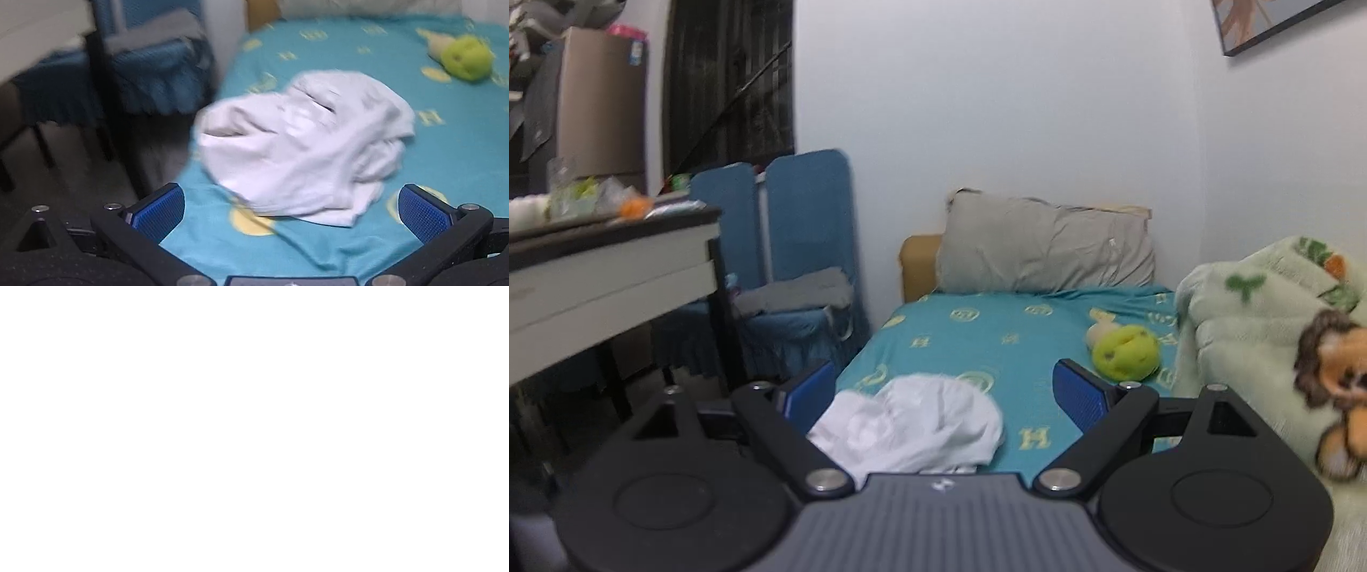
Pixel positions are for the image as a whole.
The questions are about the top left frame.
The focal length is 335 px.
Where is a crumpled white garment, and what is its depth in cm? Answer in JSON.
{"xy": [307, 140], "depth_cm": 42.1}
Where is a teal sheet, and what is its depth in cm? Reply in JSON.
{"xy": [460, 135], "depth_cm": 48.6}
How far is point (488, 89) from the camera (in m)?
0.638
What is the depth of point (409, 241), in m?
0.307
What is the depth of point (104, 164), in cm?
115.3
